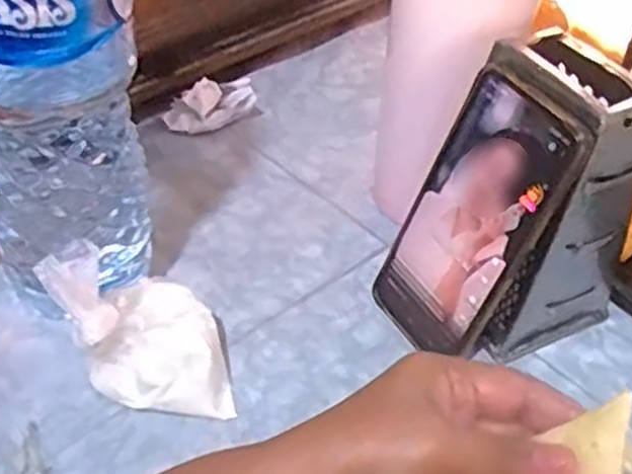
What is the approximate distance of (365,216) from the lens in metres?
0.555

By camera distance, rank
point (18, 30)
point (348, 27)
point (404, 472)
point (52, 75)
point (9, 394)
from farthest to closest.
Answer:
point (348, 27) > point (9, 394) > point (52, 75) > point (18, 30) > point (404, 472)

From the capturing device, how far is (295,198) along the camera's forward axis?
559mm

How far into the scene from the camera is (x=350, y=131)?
0.632 metres

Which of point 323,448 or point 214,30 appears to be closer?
point 323,448

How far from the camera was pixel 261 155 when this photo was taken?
588 mm

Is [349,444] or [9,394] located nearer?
[349,444]

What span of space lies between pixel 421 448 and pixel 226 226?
0.274 meters

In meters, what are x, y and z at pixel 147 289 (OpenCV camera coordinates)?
(-0.095, 0.030, 0.449)

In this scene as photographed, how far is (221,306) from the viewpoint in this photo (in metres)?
0.491

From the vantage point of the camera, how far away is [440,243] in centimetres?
45.0

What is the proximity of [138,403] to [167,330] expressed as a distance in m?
0.042

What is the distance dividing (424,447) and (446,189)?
0.600 ft

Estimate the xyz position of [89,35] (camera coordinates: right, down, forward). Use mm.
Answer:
(-101, -89, 354)

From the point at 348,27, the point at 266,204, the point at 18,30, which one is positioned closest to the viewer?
the point at 18,30

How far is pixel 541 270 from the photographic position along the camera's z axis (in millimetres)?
430

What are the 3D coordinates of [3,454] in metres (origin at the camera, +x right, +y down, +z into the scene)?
(-0.160, 0.112, 0.409)

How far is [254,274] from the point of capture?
0.508 meters

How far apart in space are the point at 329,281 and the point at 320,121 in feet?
0.576

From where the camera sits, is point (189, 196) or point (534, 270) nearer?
point (534, 270)

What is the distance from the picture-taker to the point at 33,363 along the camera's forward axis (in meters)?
0.455

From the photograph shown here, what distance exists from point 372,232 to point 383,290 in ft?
0.226

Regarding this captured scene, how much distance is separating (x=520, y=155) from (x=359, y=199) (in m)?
0.181
